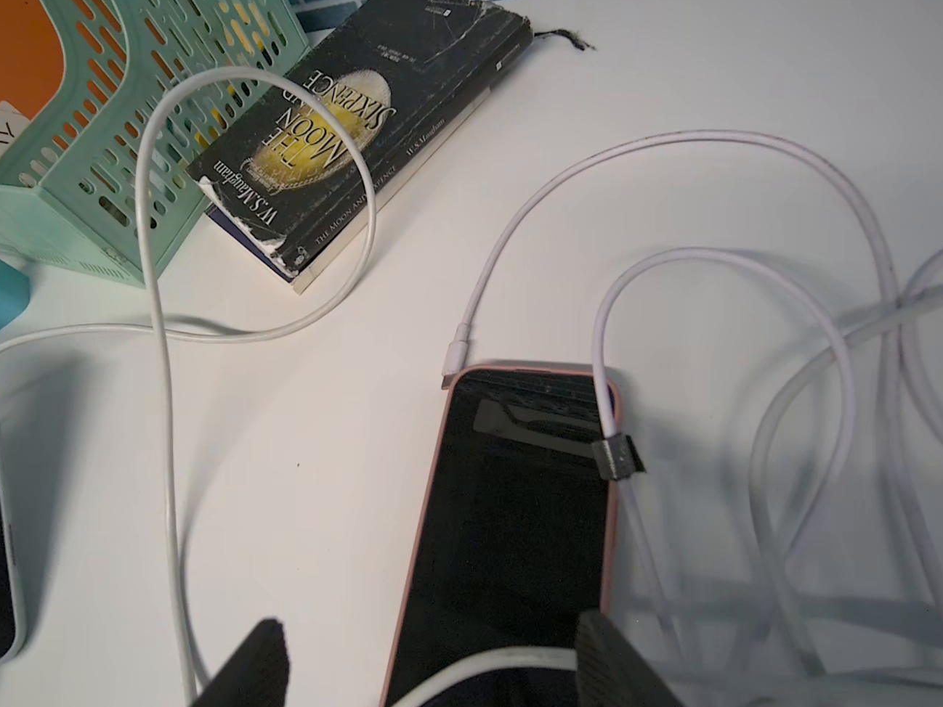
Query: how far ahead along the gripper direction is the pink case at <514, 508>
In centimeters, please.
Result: 8.5
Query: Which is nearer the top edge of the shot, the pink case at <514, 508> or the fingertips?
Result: the pink case at <514, 508>
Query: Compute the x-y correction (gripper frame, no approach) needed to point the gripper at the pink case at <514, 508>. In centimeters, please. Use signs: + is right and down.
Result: (+3.6, +4.8)
